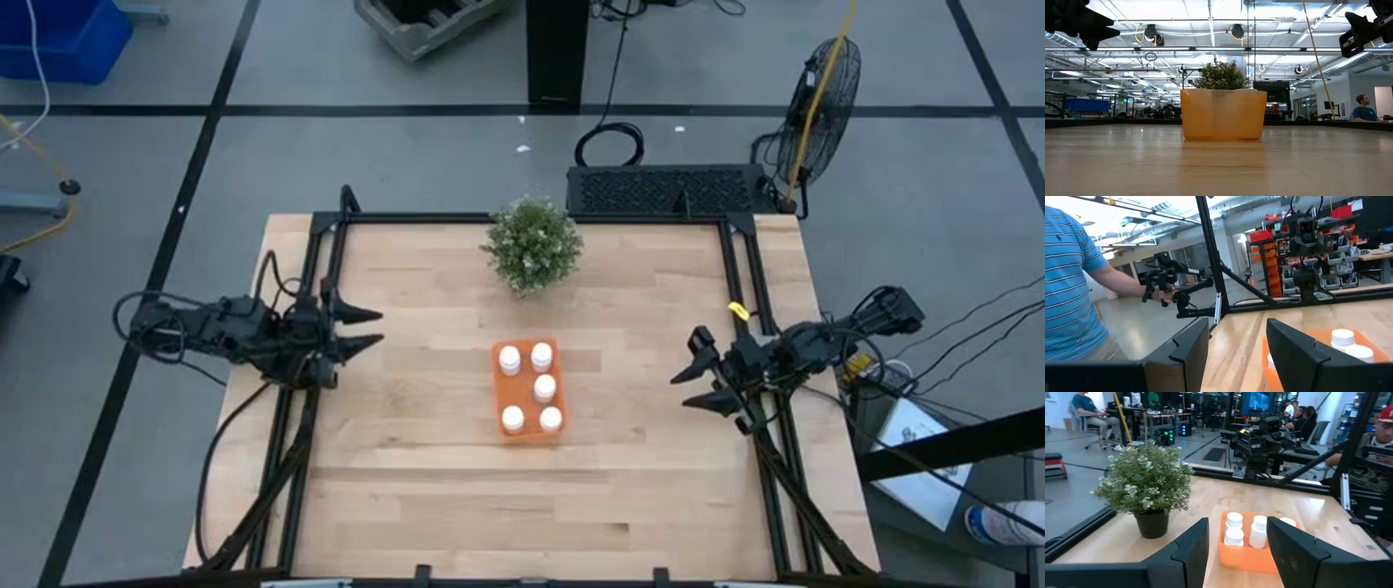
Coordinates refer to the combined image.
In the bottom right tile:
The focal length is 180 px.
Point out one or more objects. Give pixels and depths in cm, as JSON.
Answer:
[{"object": "tray", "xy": [1243, 557], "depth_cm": 33.5}, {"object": "bottles", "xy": [1258, 530], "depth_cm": 39.6}]

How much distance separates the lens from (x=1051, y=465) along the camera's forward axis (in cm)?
253.9

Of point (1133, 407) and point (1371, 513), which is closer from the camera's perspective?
point (1371, 513)

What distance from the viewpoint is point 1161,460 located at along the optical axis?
1.144 feet

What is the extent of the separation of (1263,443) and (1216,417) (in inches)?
194.51

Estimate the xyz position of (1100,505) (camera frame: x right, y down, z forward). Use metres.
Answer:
(-1.415, 0.161, 2.052)

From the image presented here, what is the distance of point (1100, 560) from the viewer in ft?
1.140

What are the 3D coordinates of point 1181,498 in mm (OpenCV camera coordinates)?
(-79, 13, 354)

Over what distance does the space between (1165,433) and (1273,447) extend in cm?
492.6

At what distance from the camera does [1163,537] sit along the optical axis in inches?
16.63

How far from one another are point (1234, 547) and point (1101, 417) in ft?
15.790

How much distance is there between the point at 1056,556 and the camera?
1.134ft

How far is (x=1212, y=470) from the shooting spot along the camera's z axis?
2.841 feet

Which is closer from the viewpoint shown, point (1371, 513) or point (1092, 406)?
point (1371, 513)

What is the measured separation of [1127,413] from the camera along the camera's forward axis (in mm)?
3795

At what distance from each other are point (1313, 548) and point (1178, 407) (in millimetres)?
5329

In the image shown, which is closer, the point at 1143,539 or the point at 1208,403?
the point at 1143,539

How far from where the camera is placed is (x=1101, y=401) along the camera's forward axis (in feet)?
13.310
